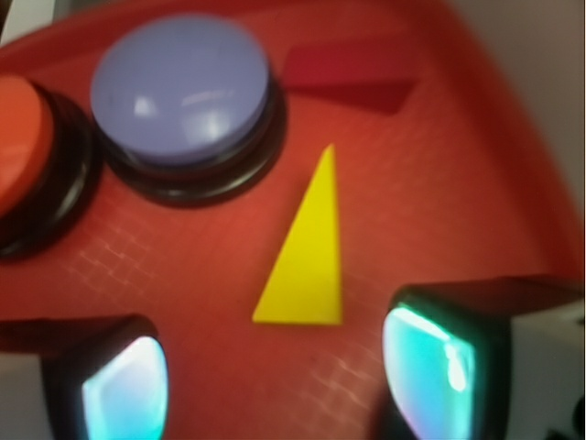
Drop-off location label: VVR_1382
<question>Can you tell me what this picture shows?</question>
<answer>A yellow triangular piece lies near a red block and two round, dark-rimmed objects with purple and orange tops, with gripper fingers at the bottom corners.</answer>
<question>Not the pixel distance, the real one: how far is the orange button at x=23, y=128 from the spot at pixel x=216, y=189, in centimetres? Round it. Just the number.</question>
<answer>8</answer>
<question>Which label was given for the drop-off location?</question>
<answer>The drop-off location label is VVR_1382.</answer>
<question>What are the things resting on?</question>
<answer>A red, tray-like surface</answer>
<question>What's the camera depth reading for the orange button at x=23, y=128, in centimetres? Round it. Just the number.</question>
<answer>11</answer>
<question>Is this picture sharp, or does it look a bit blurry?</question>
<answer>It looks soft and somewhat blurry, especially toward the edges.</answer>
